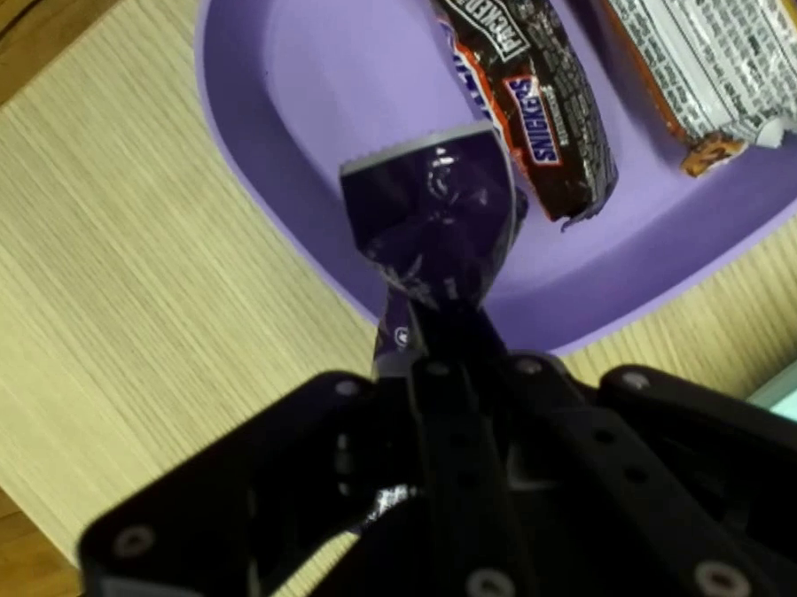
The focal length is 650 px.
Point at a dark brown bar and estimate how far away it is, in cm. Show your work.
Location: (540, 84)
Endpoints: (478, 98), (574, 54)
Span in the image = √((574 - 478)² + (98 - 54)²) = 106 px
Real span ≈ 3.4 cm
Distance from the camera = focal length × real span / span in the image = 650 × 3.4 / 106 = 20.8 cm
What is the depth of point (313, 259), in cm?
23.7
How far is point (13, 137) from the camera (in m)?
0.28
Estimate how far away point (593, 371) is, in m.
0.27
